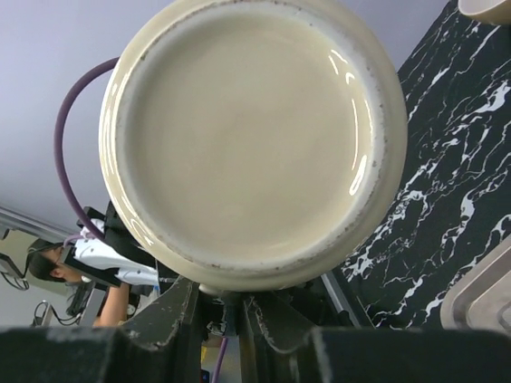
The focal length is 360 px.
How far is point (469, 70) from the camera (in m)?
0.468
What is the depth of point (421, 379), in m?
0.031
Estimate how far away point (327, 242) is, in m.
0.094
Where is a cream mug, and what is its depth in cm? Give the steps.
Pixel: (254, 113)
Edges: (100, 146), (405, 146)
Size in the image = 405 − 100 = 305 px
Actual size ≈ 8.0 cm
Depth = focal length × actual size ÷ size in the image = 360 × 8.0 ÷ 305 = 9.4 cm
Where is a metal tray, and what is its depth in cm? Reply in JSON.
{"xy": [477, 302], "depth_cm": 33.7}
